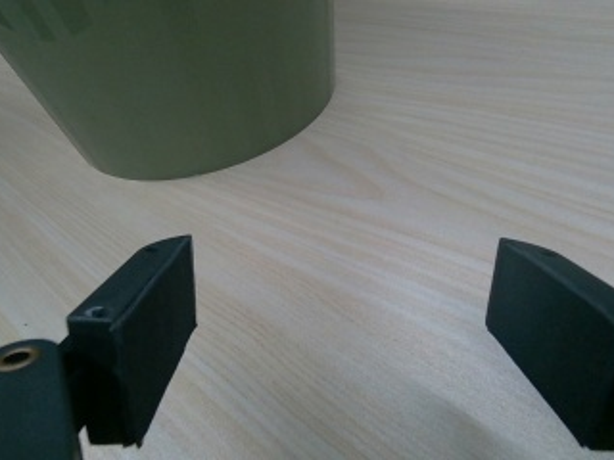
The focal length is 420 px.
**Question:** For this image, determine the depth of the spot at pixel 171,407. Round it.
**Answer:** 5in from the camera.

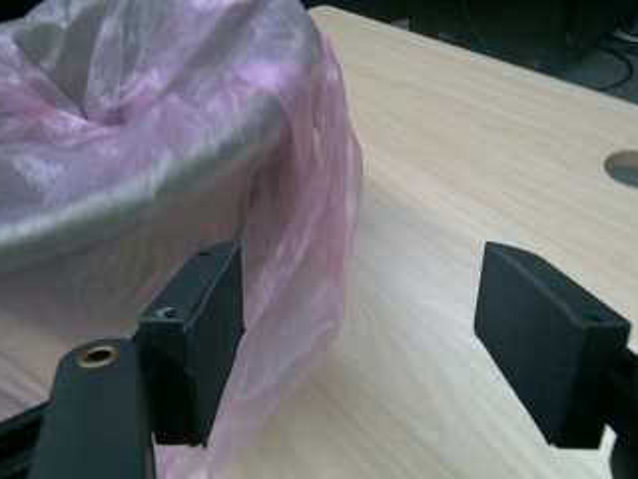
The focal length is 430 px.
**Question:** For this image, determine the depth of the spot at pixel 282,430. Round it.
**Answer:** 11in from the camera.

